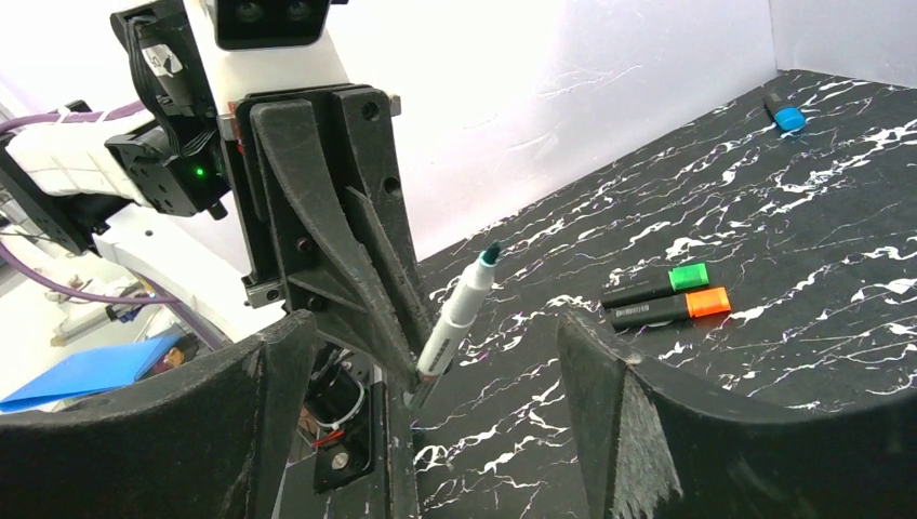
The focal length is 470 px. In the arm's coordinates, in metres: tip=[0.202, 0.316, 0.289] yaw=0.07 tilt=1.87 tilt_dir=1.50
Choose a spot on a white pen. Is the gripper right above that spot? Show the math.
White pen: pixel (463, 305)
Where the gripper would land: (441, 331)
Offset right in the picture ≈ 0.014 m
Offset up in the picture ≈ -0.013 m, ignoring height (the point only appears above the landing spot because of the viewpoint)
Picture right, in the arm's axes = (cos(yaw), sin(yaw)) = (cos(0.07), sin(0.07)) = (0.998, 0.070)
Picture up, in the arm's axes = (-sin(yaw), cos(yaw)) = (-0.070, 0.998)
Move = offset right * picture right + offset up * picture up = 0.014 * (0.998, 0.070) + (-0.013) * (-0.070, 0.998) = (0.015, -0.012) m
Target = tip + move = (0.202, 0.316) + (0.015, -0.012) = (0.217, 0.304) m
Distance to move = sqrt(0.015^2 + (-0.012)^2) = 0.019 m
Lined up (within 0.02 m)? 0.019 < 0.02, so yes
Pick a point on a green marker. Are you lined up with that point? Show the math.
Green marker: pixel (658, 285)
Where the gripper would land: (441, 331)
Offset right in the picture ≈ 0.123 m
Offset up in the picture ≈ 0.276 m
Picture right, in the arm's axes = (cos(yaw), sin(yaw)) = (cos(0.07), sin(0.07)) = (0.998, 0.070)
Picture up, in the arm's axes = (-sin(yaw), cos(yaw)) = (-0.070, 0.998)
Move = offset right * picture right + offset up * picture up = 0.123 * (0.998, 0.070) + 0.276 * (-0.070, 0.998) = (0.103, 0.284) m
Target = tip + move = (0.202, 0.316) + (0.103, 0.284) = (0.305, 0.600) m
Distance to move = sqrt(0.103^2 + 0.284^2) = 0.302 m
Lined up (within 0.02 m)? 0.302 >= 0.02, so no
